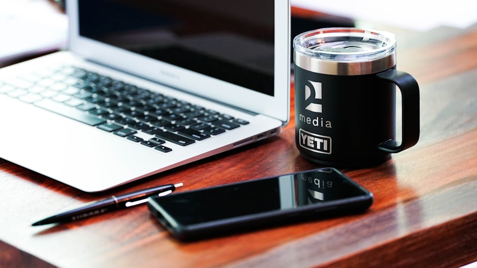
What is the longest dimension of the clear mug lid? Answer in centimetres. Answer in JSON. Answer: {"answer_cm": 7.9}
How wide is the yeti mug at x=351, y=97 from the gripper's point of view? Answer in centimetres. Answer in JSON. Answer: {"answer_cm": 11.1}
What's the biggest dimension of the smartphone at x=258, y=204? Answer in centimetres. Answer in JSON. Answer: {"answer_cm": 15.2}
